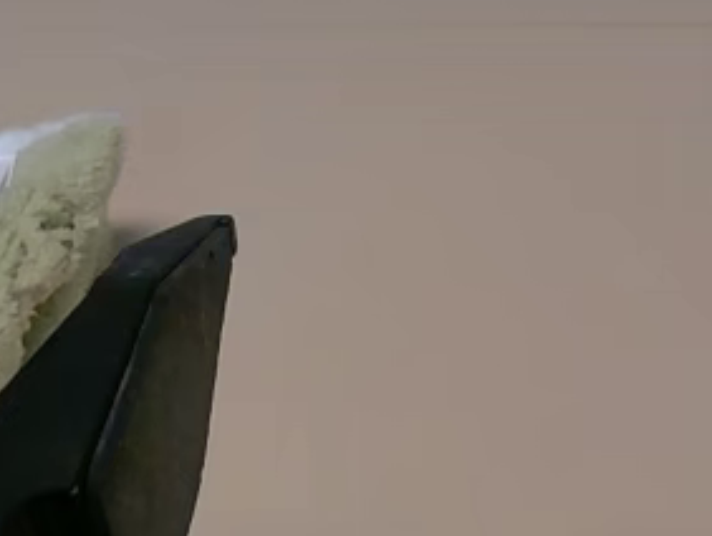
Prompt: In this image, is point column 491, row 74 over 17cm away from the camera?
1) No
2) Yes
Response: 2

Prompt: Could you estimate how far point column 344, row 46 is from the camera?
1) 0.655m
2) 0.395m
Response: 2

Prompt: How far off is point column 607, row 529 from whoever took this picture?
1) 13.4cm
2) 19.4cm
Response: 2

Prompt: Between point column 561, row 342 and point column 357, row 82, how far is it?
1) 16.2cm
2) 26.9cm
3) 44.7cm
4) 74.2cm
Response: 1

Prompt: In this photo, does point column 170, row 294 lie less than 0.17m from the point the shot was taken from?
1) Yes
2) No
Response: 1

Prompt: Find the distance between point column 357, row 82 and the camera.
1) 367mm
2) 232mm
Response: 1

